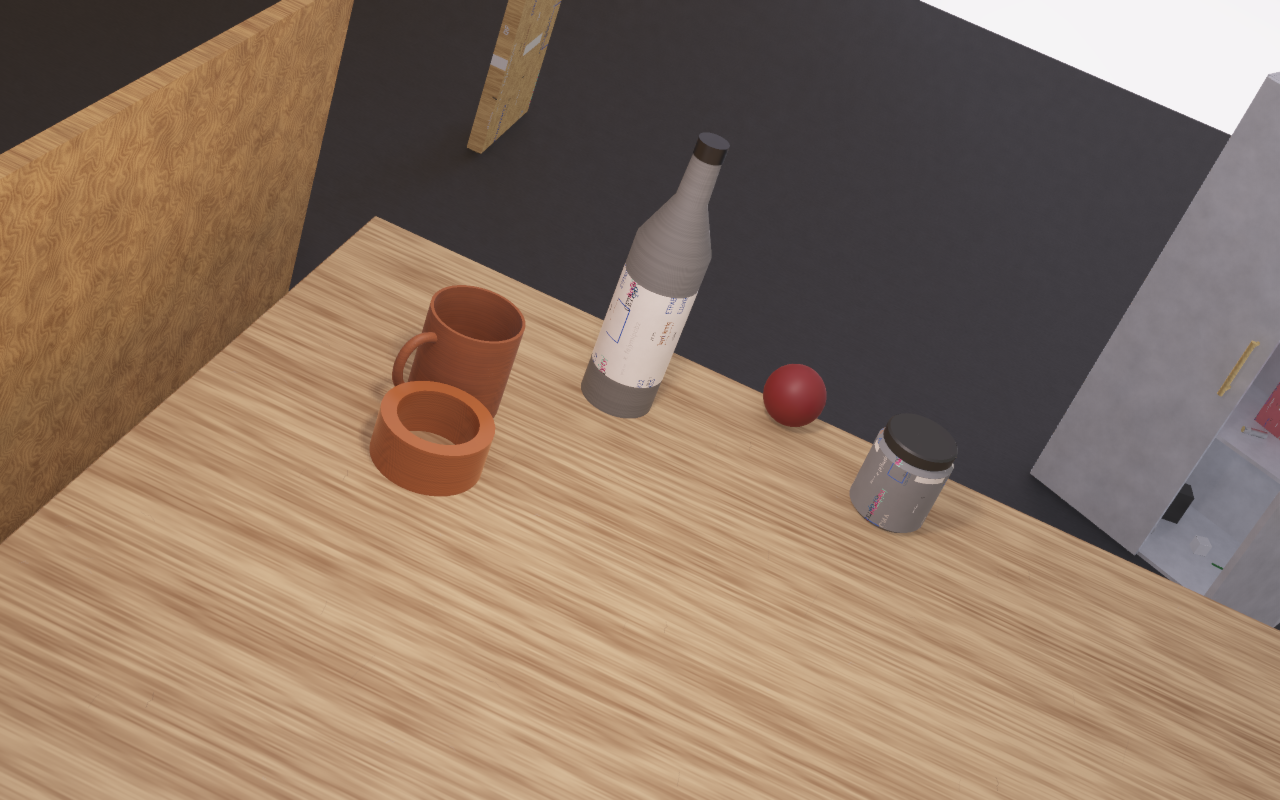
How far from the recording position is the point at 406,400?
55.57 inches

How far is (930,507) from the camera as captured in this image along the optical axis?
5.087ft

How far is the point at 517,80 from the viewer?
3667 mm

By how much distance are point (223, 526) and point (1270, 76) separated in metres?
2.204

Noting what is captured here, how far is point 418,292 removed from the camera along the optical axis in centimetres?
163.1

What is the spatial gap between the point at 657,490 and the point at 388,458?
26.9 cm

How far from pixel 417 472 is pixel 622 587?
20.6 cm

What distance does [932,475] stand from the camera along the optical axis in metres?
1.513

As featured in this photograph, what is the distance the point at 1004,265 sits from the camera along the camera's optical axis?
4073mm

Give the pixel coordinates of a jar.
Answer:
(903, 473)

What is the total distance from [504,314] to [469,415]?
4.69 inches

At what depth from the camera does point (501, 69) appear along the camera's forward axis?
3525mm

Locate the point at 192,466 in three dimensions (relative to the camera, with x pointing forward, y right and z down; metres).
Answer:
(1.315, -0.378, 0.056)

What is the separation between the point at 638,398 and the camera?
155.7cm

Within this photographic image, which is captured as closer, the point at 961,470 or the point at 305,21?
the point at 305,21

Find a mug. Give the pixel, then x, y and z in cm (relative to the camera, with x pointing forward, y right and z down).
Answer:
(463, 353), at (142.3, -16.1, -4.2)

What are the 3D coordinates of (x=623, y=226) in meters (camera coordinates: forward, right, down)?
(3.591, -0.038, -0.400)

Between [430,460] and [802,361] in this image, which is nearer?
[430,460]

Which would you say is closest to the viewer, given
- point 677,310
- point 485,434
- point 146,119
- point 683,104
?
point 146,119
